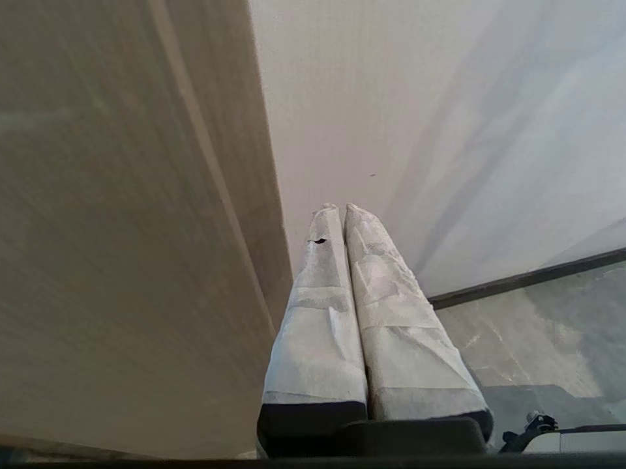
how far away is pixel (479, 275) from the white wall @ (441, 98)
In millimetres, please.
468
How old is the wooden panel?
The photo can't show how old the panel is.
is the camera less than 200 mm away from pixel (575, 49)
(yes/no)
No
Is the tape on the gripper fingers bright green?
No, it's whitish.
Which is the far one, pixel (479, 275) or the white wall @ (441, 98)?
pixel (479, 275)
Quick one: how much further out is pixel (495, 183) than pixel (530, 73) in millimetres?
132
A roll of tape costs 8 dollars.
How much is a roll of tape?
8 dollars
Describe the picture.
Two gripper fingers wrapped in pale tape point toward a white wall, with a brown wood-look panel on the left and a grey floor at the lower right.
